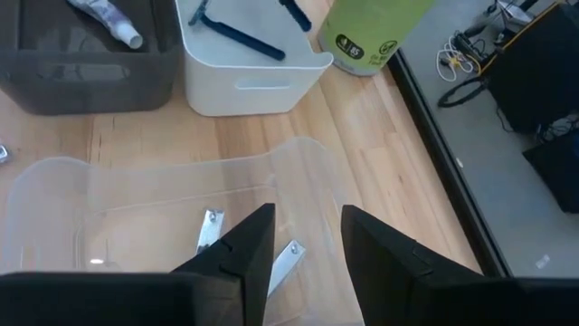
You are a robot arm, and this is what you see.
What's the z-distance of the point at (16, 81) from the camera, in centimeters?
Roughly 20.3 cm.
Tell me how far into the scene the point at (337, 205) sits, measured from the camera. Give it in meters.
Roughly 0.307 m.
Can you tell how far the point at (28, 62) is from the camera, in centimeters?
Roughly 18.9 cm.
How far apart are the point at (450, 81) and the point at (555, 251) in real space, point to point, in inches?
Roughly 48.2 in.
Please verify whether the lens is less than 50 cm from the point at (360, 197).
Yes.
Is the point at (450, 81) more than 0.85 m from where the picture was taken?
Yes.
